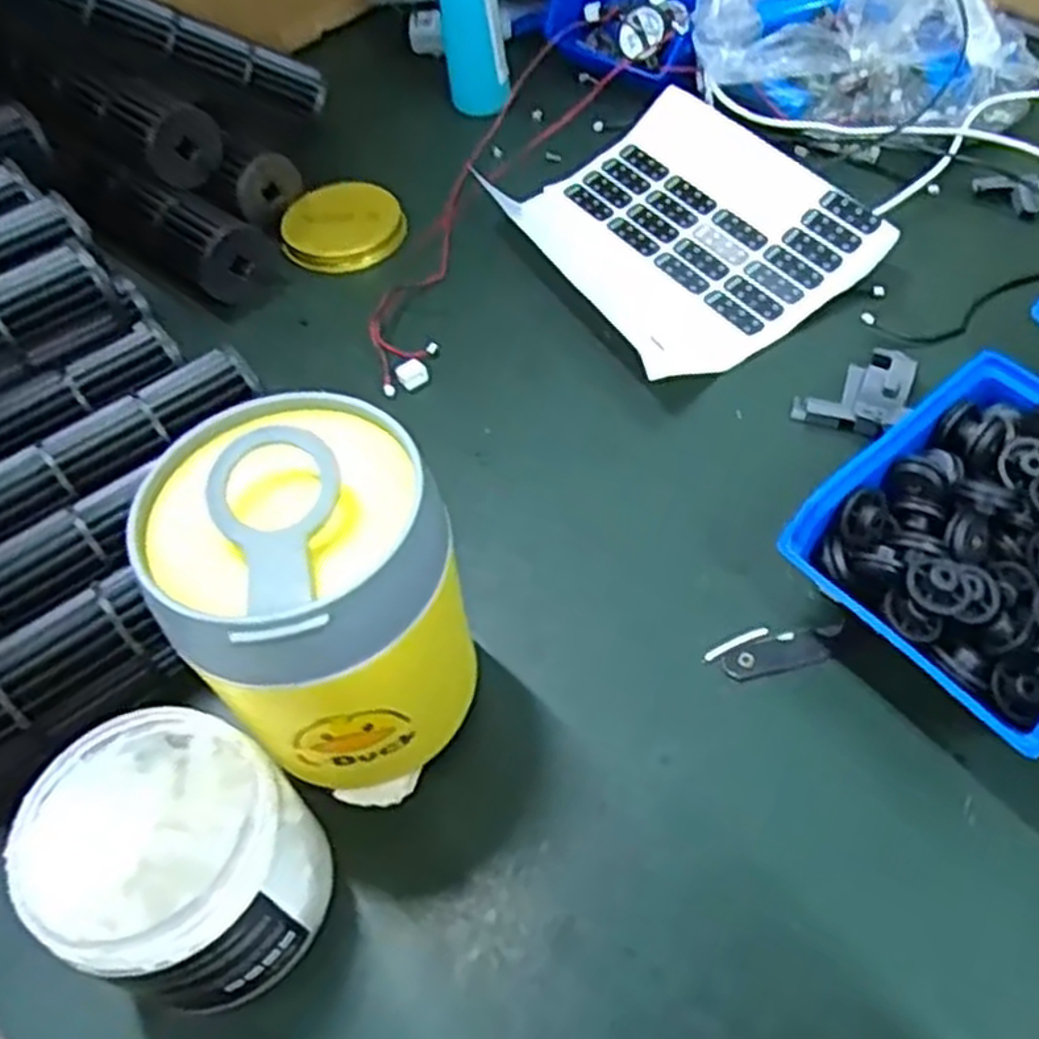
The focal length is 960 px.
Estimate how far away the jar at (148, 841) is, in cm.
31.1
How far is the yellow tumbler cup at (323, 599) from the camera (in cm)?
33.0
